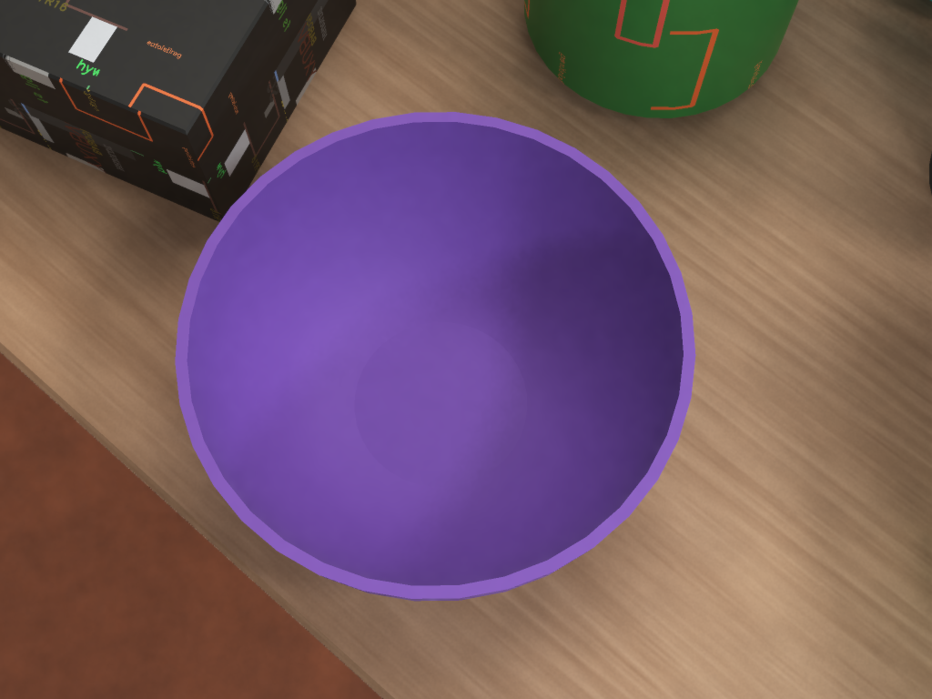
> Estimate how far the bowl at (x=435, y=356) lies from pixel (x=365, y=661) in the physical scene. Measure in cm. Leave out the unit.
9.0
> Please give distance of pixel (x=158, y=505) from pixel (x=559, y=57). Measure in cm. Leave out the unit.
99.7
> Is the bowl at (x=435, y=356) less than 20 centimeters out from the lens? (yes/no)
no
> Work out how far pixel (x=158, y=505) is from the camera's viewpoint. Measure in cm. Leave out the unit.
127.3
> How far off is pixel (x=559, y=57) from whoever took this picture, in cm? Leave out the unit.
37.7
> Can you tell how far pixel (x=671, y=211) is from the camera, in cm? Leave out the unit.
37.7
